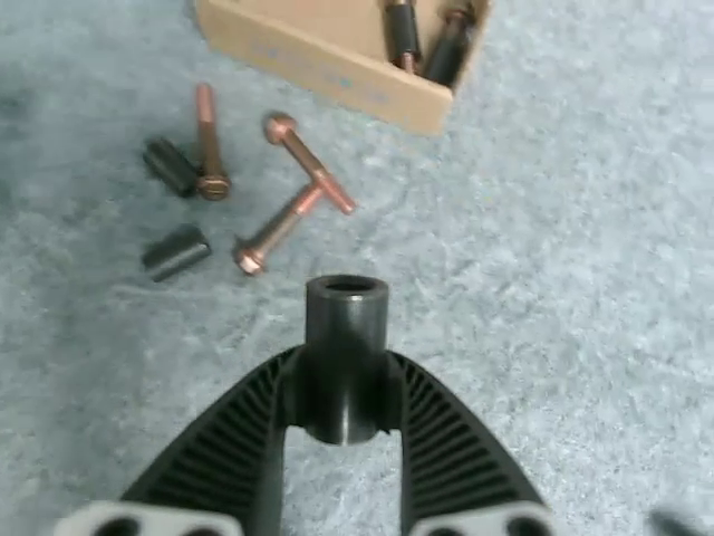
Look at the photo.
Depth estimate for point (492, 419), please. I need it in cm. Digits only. 28.3
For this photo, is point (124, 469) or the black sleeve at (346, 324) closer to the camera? black sleeve at (346, 324)
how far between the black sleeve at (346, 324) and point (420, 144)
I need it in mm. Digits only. 233
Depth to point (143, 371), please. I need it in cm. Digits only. 27.5
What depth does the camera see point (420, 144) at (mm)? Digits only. 316
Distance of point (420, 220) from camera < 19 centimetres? No
